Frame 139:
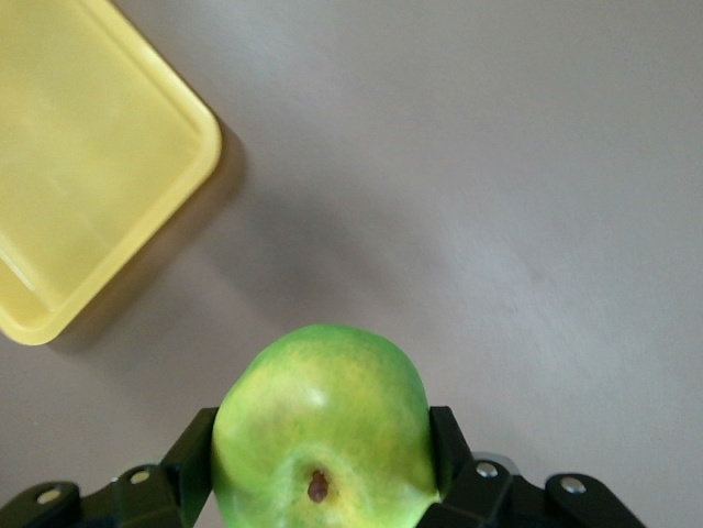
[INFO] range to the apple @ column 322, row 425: 12.5 cm
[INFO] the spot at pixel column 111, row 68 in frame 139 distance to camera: 36.1 cm
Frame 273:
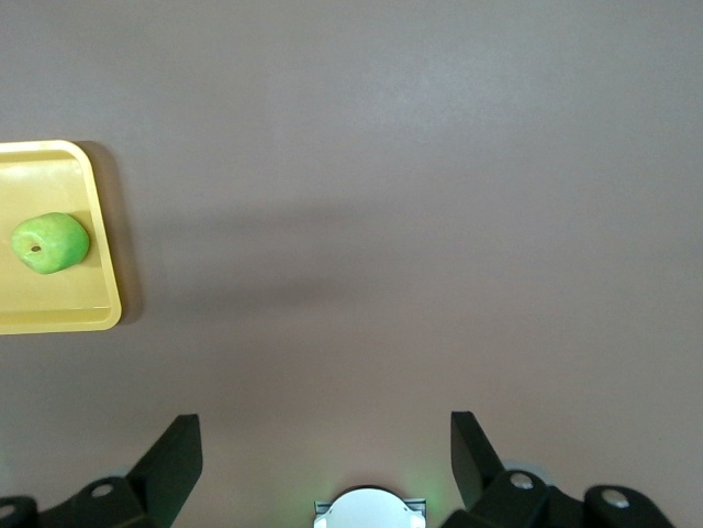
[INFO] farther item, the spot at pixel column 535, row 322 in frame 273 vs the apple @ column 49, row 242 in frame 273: the spot at pixel column 535, row 322 in frame 273
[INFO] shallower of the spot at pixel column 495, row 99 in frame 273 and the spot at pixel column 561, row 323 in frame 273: the spot at pixel column 495, row 99 in frame 273
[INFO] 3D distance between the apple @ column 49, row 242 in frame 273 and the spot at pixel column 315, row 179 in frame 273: 34.6 cm
